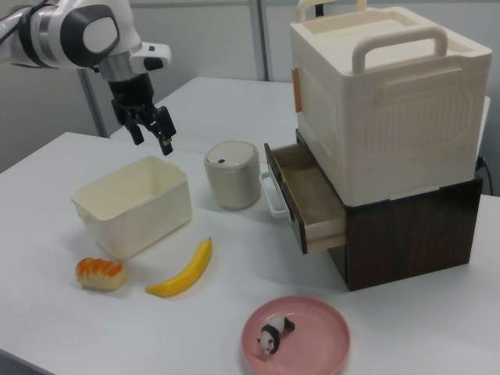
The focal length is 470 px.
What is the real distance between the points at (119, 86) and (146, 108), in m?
0.06
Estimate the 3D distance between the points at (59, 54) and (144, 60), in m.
0.15
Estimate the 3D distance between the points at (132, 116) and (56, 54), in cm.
22.1
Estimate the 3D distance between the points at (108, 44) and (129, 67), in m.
0.08
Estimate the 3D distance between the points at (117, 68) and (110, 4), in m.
0.11
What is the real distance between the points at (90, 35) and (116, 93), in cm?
15.7
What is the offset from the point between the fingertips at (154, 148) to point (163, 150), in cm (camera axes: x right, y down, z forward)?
2.7, 0.8, -4.3
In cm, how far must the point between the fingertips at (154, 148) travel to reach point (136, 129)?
5.6
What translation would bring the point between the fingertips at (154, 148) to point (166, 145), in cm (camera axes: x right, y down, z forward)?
3.4, 0.0, -5.0
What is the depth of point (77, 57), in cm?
72.5
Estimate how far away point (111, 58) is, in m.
0.81
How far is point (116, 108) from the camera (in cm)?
95.5
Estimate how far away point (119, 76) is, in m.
0.83
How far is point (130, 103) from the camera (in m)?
0.87
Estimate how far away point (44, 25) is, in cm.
71.5
